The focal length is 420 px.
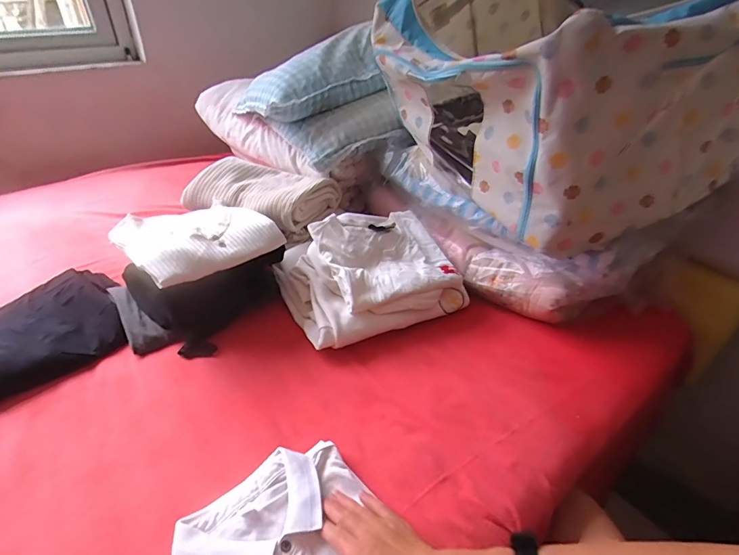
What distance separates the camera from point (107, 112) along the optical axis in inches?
51.88

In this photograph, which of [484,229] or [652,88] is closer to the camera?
[652,88]

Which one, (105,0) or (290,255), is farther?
(105,0)

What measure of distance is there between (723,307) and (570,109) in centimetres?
60.8

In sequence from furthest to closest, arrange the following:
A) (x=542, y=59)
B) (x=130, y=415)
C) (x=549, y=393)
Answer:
1. (x=549, y=393)
2. (x=130, y=415)
3. (x=542, y=59)

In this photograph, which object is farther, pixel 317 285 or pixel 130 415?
pixel 317 285

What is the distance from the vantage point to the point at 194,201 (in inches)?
35.90

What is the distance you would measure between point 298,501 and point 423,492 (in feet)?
0.53

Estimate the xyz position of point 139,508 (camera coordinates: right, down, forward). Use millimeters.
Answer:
(-275, 276, 496)

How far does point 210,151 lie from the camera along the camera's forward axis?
1.57 m

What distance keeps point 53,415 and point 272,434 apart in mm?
307

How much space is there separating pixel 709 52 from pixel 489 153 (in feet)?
1.00

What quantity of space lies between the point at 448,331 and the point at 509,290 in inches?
5.48

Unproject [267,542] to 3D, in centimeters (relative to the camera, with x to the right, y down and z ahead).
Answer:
(-11.2, 29.2, 45.8)

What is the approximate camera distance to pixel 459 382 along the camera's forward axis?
2.223ft

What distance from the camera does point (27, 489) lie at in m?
0.50

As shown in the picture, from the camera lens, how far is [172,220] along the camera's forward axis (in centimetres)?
74.3

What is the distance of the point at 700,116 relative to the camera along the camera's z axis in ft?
2.00

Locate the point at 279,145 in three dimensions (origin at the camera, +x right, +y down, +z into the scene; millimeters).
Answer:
(-214, -314, 994)

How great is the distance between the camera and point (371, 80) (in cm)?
94.8

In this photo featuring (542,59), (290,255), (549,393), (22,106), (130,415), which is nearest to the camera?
(542,59)

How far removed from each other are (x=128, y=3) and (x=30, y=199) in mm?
660

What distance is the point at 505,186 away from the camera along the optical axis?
2.224ft
